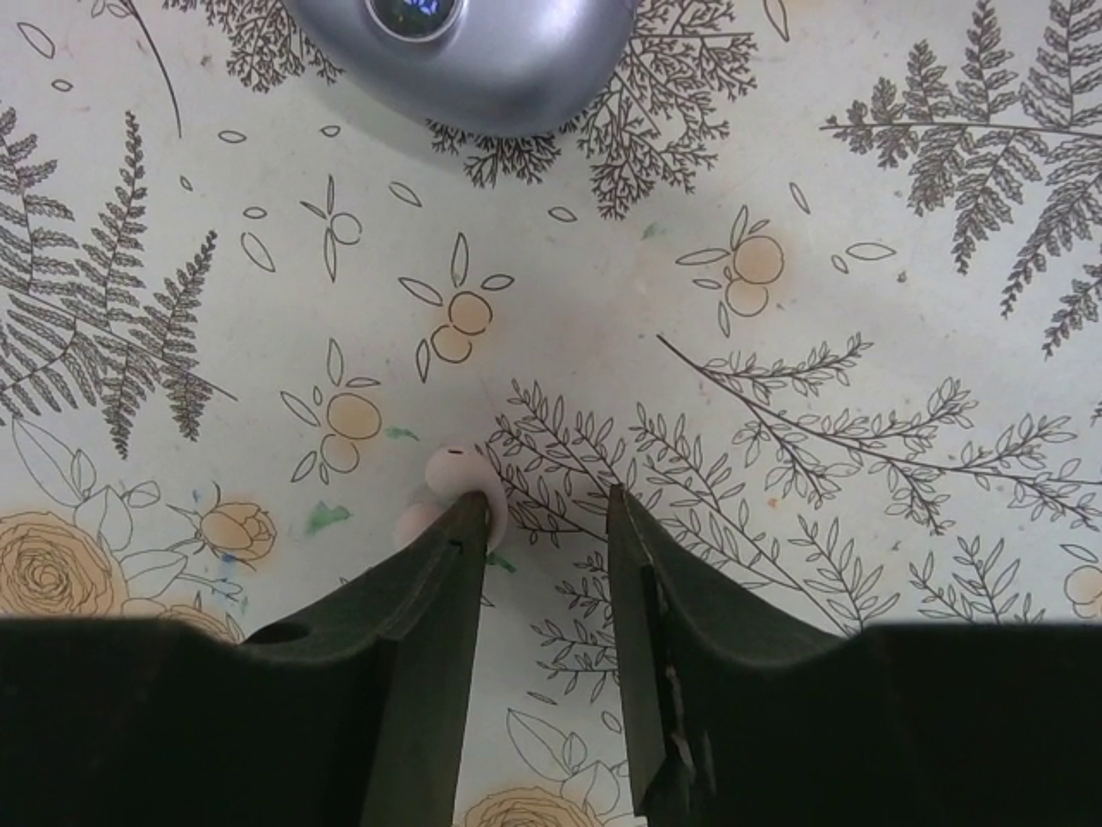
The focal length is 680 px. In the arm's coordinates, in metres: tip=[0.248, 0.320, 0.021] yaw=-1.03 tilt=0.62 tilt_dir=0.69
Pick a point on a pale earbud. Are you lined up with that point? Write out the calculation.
Pale earbud: at (457, 469)
Spot straight below the gripper: (549, 496)
Offset right in the picture ≈ -0.022 m
Offset up in the picture ≈ 0.006 m
Picture right, in the arm's axes = (cos(yaw), sin(yaw)) = (cos(-1.03), sin(-1.03)) = (0.515, -0.857)
Picture up, in the arm's axes = (-sin(yaw), cos(yaw)) = (0.857, 0.515)
Move = offset right × picture right + offset up × picture up = -0.022 × (0.515, -0.857) + 0.006 × (0.857, 0.515) = (-0.006, 0.022) m
New position = tip + move = (0.248, 0.320) + (-0.006, 0.022) = (0.242, 0.342) m
Distance to move = √((-0.006)² + 0.022²) = 0.023 m
Lined up (within 0.02 m)? 0.023 ≥ 0.02, so no
